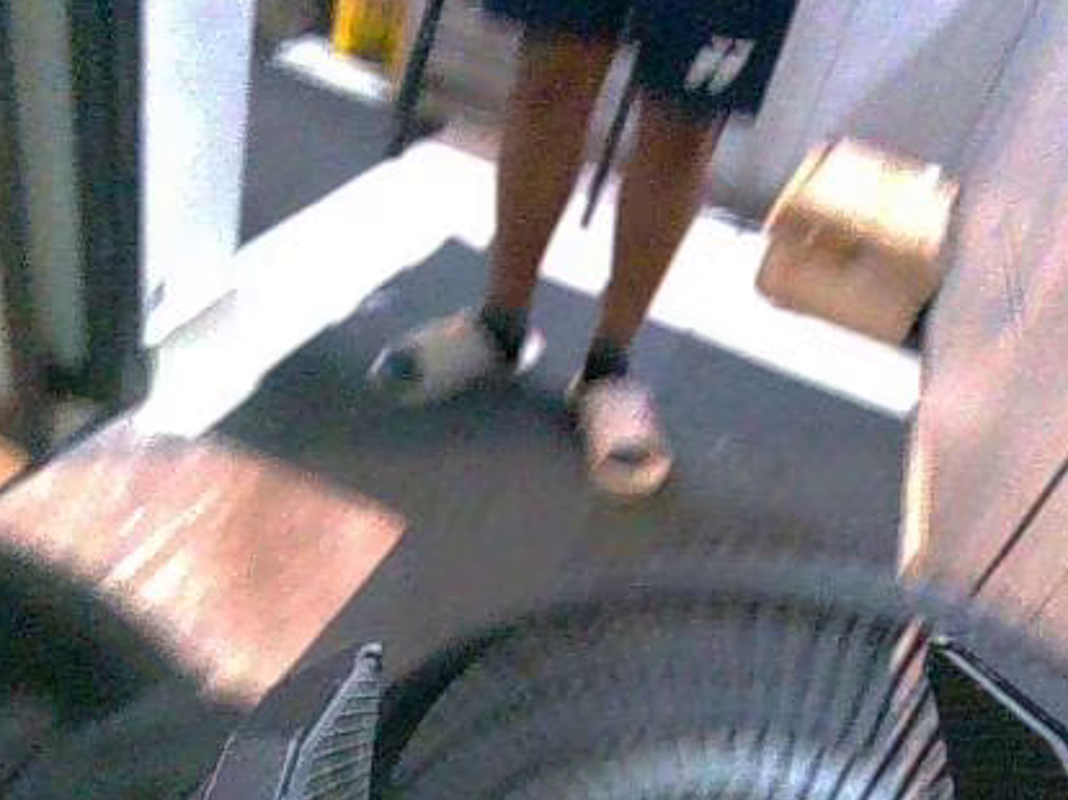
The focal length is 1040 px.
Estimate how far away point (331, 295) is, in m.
1.508
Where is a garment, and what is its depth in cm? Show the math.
Position in the image: (705, 1)
Endpoints: (527, 27), (785, 27)
Size in pixels = 785 - 527 = 258 px
Real size: about 27.5 cm
Depth = focal length * real size / size in pixels = 1040 * 27.5 / 258 = 110.9 cm
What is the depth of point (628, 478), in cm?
132.3
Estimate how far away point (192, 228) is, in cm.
118.8
